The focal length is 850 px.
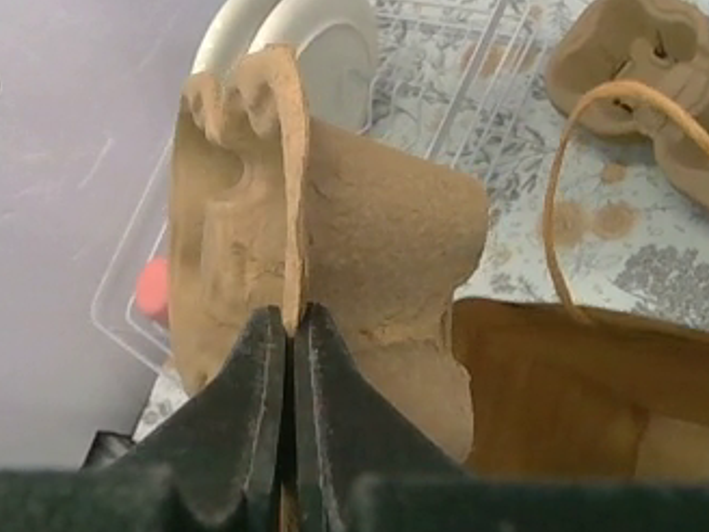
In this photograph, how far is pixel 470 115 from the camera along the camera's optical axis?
0.737m

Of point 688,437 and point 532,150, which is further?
point 532,150

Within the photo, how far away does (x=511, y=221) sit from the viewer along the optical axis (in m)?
0.683

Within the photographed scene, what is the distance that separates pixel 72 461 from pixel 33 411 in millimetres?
82

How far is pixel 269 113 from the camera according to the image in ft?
0.552

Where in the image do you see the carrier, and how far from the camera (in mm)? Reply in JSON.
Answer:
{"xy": [355, 230], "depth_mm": 155}

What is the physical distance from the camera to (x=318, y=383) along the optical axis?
0.107 meters

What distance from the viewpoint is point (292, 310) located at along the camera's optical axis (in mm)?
133

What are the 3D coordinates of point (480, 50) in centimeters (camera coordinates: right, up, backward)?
(11.1, 19.0, -74.7)

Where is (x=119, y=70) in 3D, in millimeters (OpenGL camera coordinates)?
(-231, 192, -813)

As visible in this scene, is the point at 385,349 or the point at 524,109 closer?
the point at 385,349

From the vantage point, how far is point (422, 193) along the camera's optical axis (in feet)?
0.554

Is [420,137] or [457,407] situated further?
[420,137]

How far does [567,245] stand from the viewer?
0.647m

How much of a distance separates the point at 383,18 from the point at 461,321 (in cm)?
53.5

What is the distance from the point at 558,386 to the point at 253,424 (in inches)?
15.26

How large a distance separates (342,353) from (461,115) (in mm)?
645

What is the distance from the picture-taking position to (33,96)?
757 millimetres
